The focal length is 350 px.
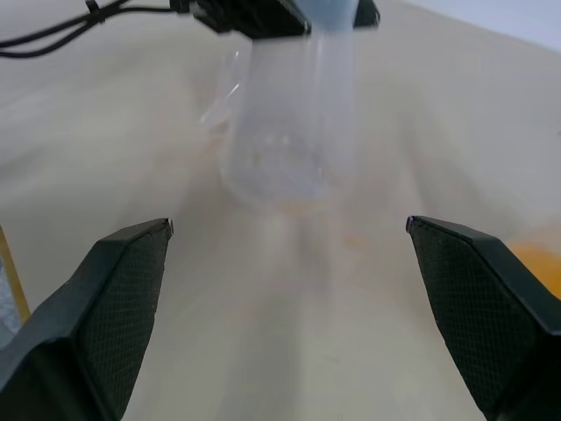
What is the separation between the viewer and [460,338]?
0.074 m

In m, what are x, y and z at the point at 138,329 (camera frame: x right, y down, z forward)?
(-0.030, 0.026, 0.074)

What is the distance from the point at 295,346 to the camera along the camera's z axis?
0.595ft

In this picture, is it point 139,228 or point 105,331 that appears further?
point 139,228

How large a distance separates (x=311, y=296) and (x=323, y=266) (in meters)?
0.023

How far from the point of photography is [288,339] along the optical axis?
18.3 cm

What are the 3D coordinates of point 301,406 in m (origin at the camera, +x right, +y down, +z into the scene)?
(0.012, 0.092, 0.160)

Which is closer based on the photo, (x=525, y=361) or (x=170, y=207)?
(x=525, y=361)

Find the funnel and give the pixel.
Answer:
[221, 101]

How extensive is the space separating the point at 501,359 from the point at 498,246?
0.022 m

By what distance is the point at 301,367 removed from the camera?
174mm

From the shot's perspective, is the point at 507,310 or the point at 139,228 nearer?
the point at 507,310

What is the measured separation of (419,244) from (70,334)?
84mm

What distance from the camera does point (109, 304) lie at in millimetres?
62

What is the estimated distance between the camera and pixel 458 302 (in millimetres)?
74

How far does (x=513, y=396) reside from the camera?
6.1cm

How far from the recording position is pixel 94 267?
66 mm

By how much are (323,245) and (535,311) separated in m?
0.173
